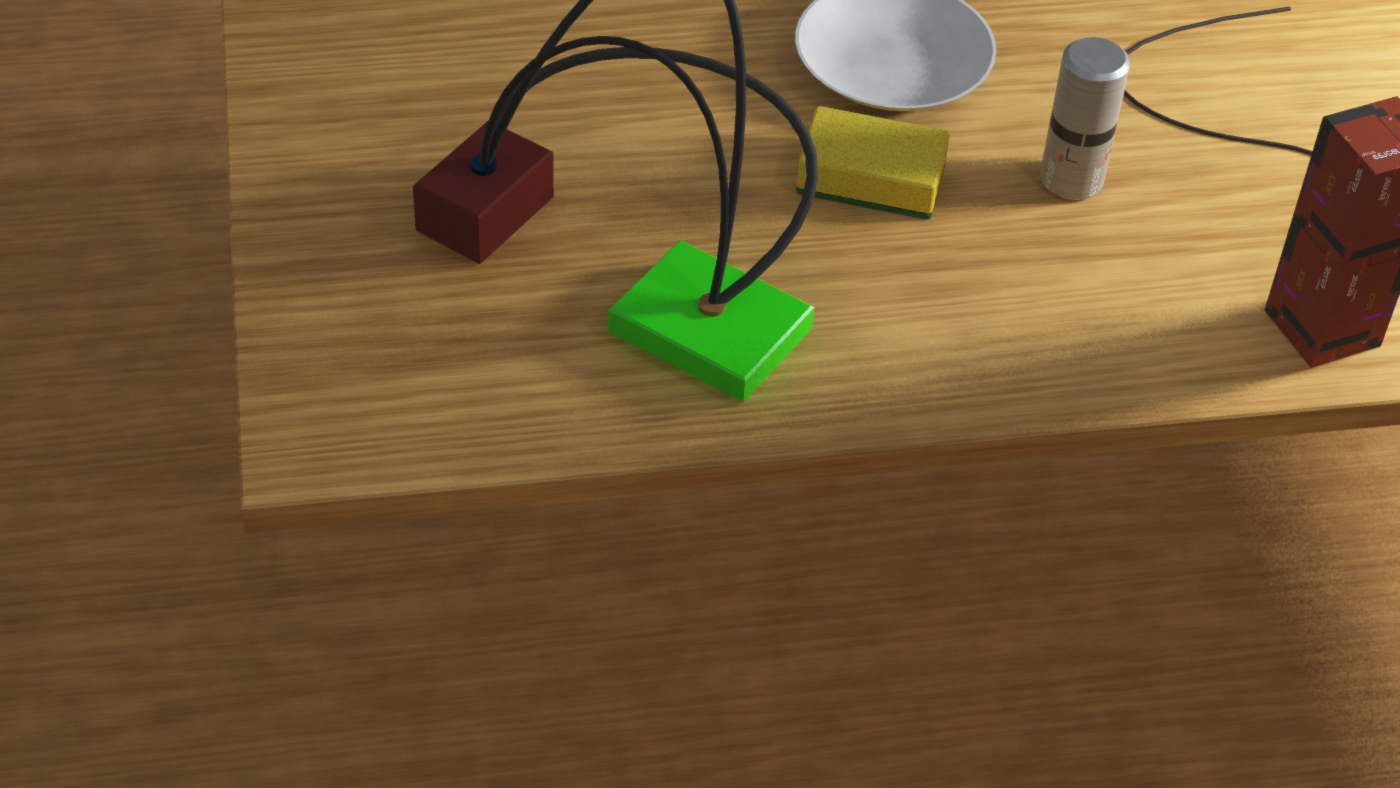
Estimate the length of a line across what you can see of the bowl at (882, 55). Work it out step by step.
True span ~ 16.7 cm
Edges: (800, 55), (995, 55)
Span in the image = 995 - 800 = 195 px
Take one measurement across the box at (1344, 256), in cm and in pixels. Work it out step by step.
True span ~ 22.0 cm
Edges: (1311, 367), (1394, 97)
Span in the image = sqrt((1394 - 1311)**2 + (367 - 97)**2) = 282 px
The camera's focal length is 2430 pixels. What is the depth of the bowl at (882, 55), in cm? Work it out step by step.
Distance = focal length * true span / span in the image = 2430 * 16.7 / 195 = 208.1 cm
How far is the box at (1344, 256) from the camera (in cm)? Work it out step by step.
Distance = focal length * true span / span in the image = 2430 * 22.0 / 282 = 189.6 cm
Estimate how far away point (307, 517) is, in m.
1.753
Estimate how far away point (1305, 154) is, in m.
2.040
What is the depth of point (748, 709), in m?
2.446
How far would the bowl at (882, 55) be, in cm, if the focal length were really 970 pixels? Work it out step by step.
Distance = focal length * true span / span in the image = 970 * 16.7 / 195 = 83.1 cm
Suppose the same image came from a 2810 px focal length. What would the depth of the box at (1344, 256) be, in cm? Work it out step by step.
Distance = focal length * true span / span in the image = 2810 * 22.0 / 282 = 219.2 cm
